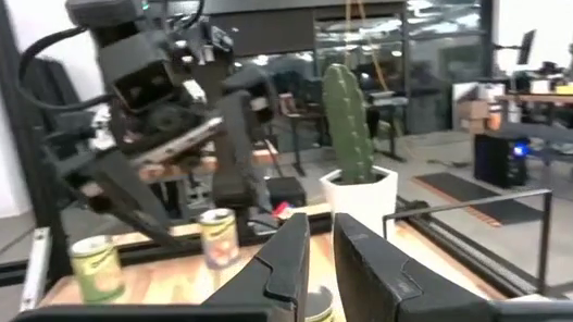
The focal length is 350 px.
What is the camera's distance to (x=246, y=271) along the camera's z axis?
7.0 cm

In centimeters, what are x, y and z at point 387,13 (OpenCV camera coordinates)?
(119.4, -173.7, 424.1)

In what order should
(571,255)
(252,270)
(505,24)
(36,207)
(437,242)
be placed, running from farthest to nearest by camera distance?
(505,24)
(571,255)
(36,207)
(437,242)
(252,270)

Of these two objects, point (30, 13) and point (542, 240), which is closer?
point (542, 240)

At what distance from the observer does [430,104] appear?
4582 millimetres

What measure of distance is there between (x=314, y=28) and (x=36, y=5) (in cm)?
266.4

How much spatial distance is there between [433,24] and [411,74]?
0.68 meters

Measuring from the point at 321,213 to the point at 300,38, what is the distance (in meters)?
3.58

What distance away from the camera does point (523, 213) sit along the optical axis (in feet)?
7.46

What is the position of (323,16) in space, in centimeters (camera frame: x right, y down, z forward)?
(41.0, -159.1, 399.4)

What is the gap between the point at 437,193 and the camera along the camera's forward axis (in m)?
2.81

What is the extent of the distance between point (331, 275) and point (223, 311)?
494 millimetres

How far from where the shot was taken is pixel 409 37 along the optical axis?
14.358 feet

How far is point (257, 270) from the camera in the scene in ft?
0.23

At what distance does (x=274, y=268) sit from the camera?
7.1 centimetres

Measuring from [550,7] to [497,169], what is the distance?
227.3 centimetres

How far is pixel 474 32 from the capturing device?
467.2cm

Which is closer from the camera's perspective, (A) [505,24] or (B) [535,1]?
(B) [535,1]

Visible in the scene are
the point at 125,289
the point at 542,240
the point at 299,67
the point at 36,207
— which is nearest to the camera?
the point at 542,240

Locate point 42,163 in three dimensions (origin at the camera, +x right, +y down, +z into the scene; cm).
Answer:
(-45.1, 0.5, 66.3)

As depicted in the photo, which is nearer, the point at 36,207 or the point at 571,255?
the point at 36,207

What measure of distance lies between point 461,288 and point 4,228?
362.8cm

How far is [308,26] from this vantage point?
399.0 centimetres
